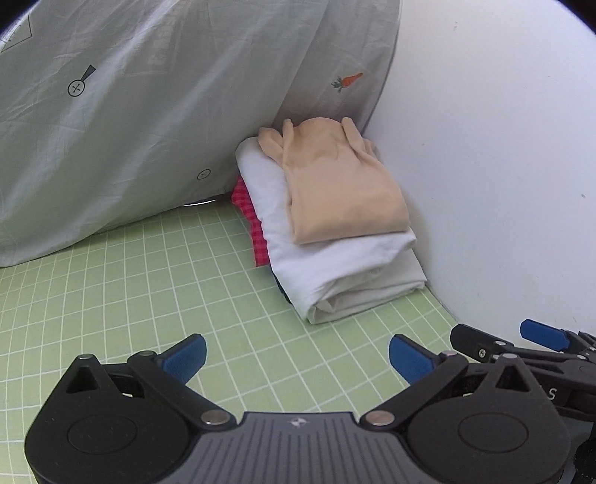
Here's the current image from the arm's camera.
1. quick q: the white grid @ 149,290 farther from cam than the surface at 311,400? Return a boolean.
True
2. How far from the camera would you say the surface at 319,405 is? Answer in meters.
Approximately 0.270 m
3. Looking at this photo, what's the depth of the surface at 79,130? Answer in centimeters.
Approximately 28.6 cm
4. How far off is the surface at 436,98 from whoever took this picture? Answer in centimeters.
Approximately 32.6 cm
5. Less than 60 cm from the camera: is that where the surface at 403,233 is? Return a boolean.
True
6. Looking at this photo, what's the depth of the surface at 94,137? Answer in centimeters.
Approximately 31.0 cm
